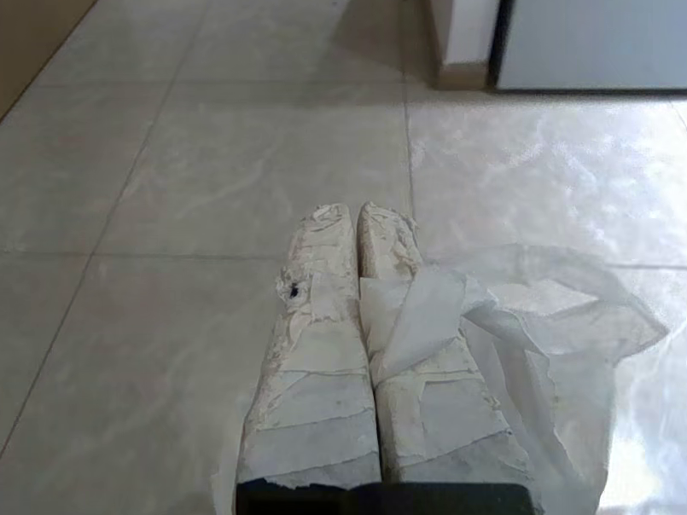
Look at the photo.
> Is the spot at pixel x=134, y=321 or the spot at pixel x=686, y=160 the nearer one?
The spot at pixel x=134, y=321
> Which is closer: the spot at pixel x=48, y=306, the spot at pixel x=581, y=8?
The spot at pixel x=48, y=306
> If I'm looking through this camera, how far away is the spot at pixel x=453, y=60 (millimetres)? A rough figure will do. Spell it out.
One thousand three hundred thirty-three millimetres
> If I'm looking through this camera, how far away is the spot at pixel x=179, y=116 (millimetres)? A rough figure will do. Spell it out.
One thousand three hundred thirty-five millimetres
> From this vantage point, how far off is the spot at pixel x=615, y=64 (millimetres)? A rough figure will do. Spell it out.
One thousand two hundred eighty-nine millimetres
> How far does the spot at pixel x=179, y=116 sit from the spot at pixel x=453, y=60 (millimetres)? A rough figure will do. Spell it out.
Six hundred seventy-five millimetres
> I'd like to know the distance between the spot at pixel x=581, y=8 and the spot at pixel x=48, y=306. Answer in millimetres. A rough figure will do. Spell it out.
One thousand two hundred nineteen millimetres
